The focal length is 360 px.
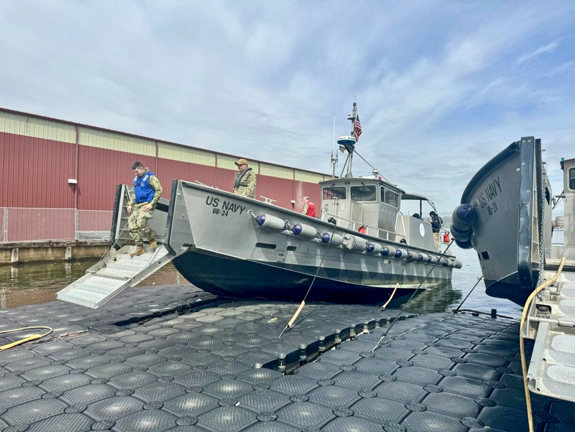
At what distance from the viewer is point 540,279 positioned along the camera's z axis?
11.1 ft

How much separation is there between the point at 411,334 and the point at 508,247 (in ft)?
5.04

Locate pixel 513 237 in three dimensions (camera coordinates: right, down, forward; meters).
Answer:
(2.46, 0.23, 3.93)

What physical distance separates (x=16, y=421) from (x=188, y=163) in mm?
20121

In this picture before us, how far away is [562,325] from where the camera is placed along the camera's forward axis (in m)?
2.33

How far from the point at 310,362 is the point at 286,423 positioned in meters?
1.32

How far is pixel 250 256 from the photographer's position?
5691 mm

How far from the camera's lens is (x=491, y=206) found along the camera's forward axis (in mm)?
4469

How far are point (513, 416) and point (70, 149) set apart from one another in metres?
19.4

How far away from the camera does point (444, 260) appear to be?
1141 centimetres

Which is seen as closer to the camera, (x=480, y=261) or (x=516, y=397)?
(x=516, y=397)

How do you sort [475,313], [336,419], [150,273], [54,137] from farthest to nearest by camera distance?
[54,137] → [475,313] → [150,273] → [336,419]

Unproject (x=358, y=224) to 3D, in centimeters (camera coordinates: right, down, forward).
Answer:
(160, 19, 814)

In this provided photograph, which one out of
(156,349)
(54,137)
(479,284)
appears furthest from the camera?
(54,137)

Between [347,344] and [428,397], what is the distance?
1.40 m

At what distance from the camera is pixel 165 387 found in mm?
2807

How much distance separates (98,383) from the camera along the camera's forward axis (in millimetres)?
2848

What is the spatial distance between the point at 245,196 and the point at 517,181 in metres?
3.67

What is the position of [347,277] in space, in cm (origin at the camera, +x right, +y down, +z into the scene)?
(124, 126, 744)

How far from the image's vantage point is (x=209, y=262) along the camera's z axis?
222 inches

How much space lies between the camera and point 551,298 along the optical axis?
9.77ft

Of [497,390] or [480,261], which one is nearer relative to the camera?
[497,390]

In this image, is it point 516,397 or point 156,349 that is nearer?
point 516,397
